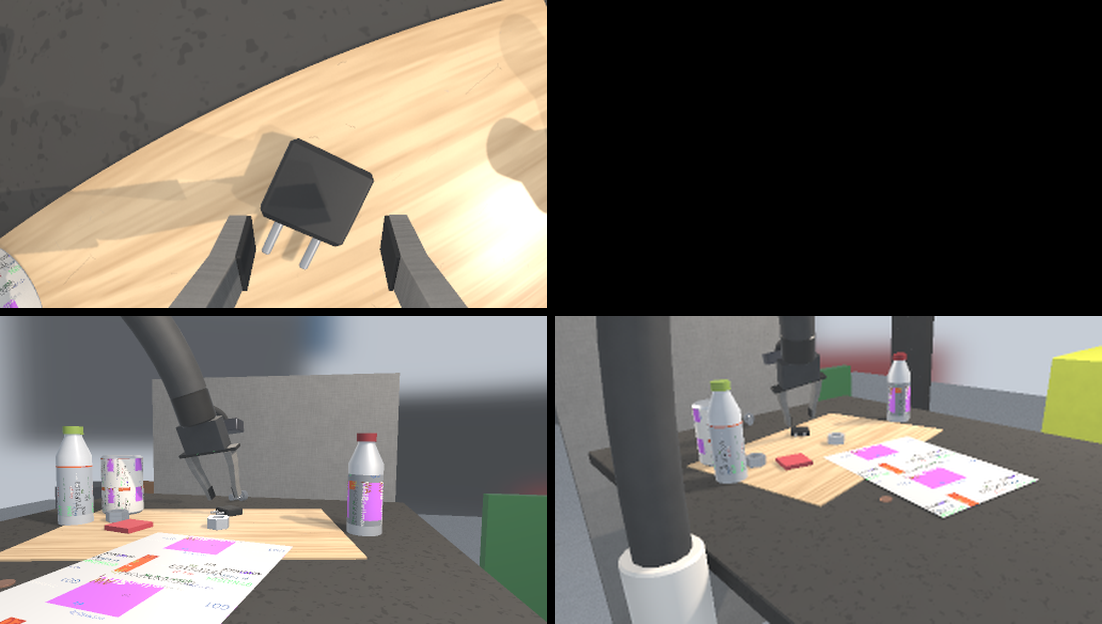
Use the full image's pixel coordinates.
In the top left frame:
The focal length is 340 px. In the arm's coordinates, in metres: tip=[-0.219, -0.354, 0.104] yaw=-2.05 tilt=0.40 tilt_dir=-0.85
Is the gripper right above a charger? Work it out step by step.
Charger: at (314, 196)
Spot straight below the gripper: (310, 219)
Offset right in the image: about 0.002 m
Offset up in the image: about 0.010 m
Image right, in the arm's axes = (cos(yaw), sin(yaw)) = (cos(-2.05), sin(-2.05)) = (-0.461, -0.887)
Image up, in the arm's axes = (-sin(yaw), cos(yaw)) = (0.887, -0.461)
Move = offset right * image right + offset up * image up = 0.002 * (-0.461, -0.887) + 0.010 * (0.887, -0.461) = (0.008, -0.006) m
Target = tip + move = (-0.219, -0.354) + (0.008, -0.006) = (-0.211, -0.360) m
Distance to move = sqrt(0.008^2 + (-0.006)^2) = 0.010 m
Lined up (within 0.02 m)? 0.010 < 0.02, so yes
